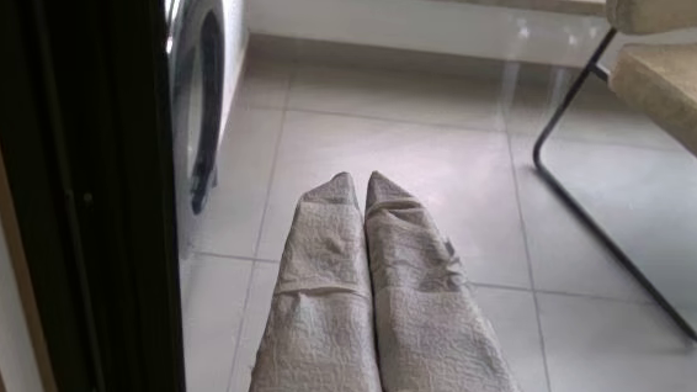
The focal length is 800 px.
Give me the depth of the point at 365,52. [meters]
2.168 meters.
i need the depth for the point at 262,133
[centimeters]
193.3 centimeters.
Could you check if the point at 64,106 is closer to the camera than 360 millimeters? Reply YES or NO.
NO.
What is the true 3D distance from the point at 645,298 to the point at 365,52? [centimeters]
95.6 centimeters.
